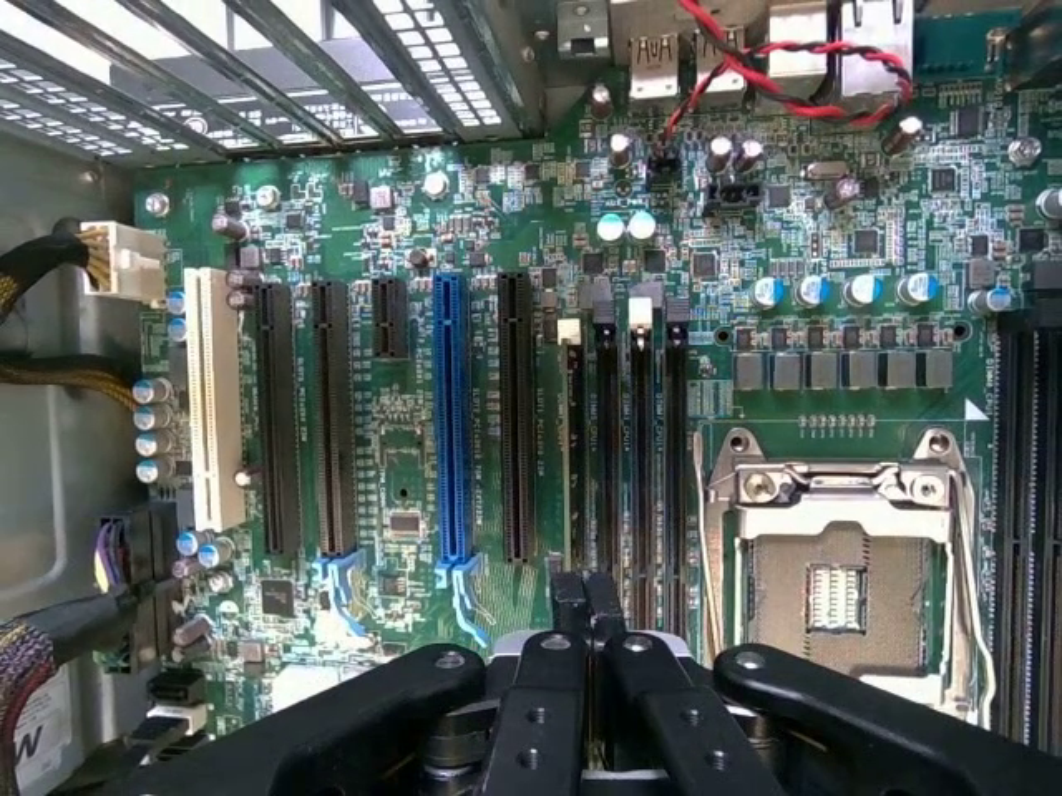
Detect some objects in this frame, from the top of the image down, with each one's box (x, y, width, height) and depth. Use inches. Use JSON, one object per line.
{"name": "green computer motherboard", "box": [136, 63, 926, 670], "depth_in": 8.3}
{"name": "silver cylindrical capacitor", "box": [881, 116, 43, 40], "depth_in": 6.9}
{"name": "silver cylindrical capacitor", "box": [609, 133, 23, 36], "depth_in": 7.4}
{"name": "silver cylindrical capacitor", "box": [707, 136, 26, 36], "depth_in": 7.2}
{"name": "silver cylindrical capacitor", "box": [733, 139, 32, 33], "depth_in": 7.2}
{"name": "silver cylindrical capacitor", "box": [823, 176, 37, 35], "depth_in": 7.0}
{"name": "silver cylindrical capacitor", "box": [1035, 187, 27, 35], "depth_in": 7.0}
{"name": "silver cylindrical capacitor", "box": [211, 214, 38, 28], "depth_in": 8.4}
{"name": "white expansion slot", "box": [184, 269, 62, 263], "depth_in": 8.2}
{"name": "black expansion slot", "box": [498, 272, 38, 290], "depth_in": 7.9}
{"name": "silver cylindrical capacitor", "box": [896, 272, 43, 35], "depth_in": 7.1}
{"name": "black expansion slot", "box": [312, 280, 46, 276], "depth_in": 8.1}
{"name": "black expansion slot", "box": [254, 284, 48, 272], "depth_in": 8.3}
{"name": "silver cylindrical capacitor", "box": [967, 287, 47, 30], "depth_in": 7.0}
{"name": "black expansion slot", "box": [662, 300, 27, 337], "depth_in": 7.7}
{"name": "silver cylindrical capacitor", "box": [131, 378, 43, 27], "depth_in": 8.7}
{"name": "silver cylindrical capacitor", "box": [133, 405, 41, 26], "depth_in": 8.7}
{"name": "silver cylindrical capacitor", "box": [134, 430, 40, 28], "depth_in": 8.8}
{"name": "silver cylindrical capacitor", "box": [197, 537, 37, 32], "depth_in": 8.7}

